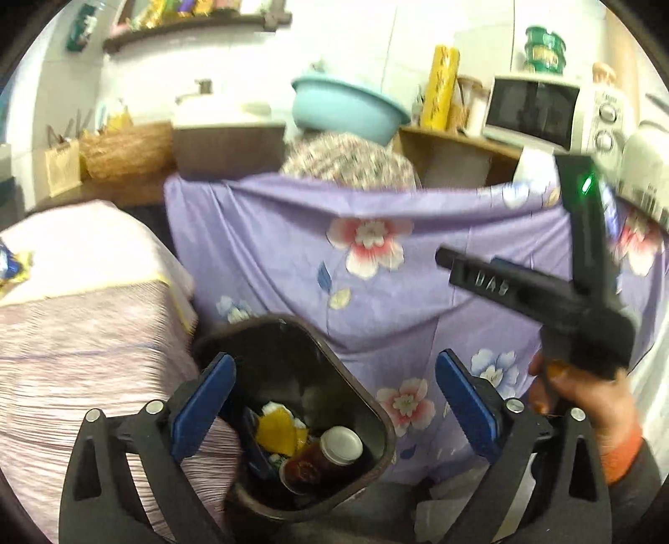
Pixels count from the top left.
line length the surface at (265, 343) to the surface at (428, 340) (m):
0.307
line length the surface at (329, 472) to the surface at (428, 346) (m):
0.301
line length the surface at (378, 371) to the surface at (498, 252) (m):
0.350
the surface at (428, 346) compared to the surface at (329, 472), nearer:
surface at (329, 472)
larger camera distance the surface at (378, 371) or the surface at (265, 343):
surface at (378, 371)
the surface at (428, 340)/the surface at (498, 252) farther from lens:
surface at (428, 340)
